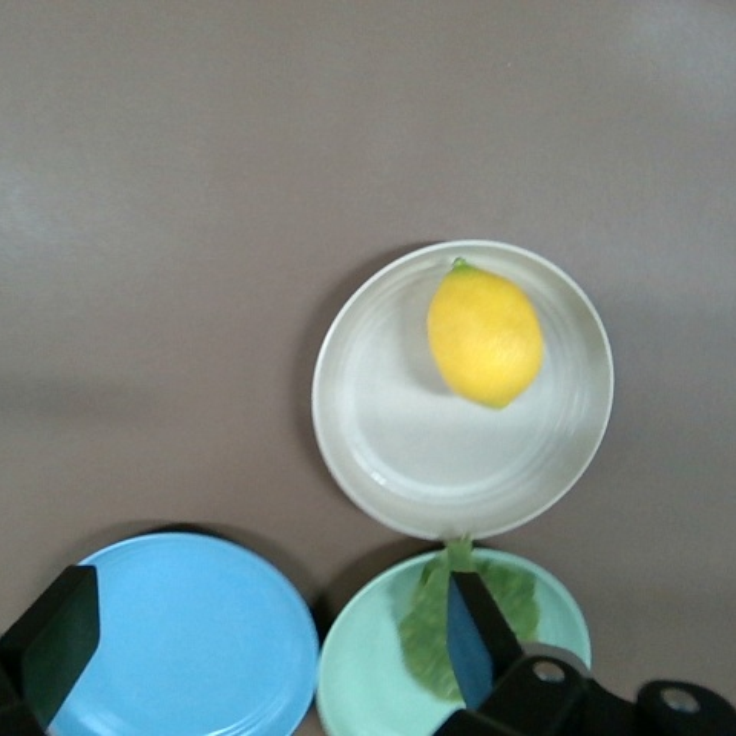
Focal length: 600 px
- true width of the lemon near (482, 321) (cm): 7.2
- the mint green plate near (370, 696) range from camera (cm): 43.7
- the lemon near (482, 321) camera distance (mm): 336
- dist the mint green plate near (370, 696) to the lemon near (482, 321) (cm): 29.2
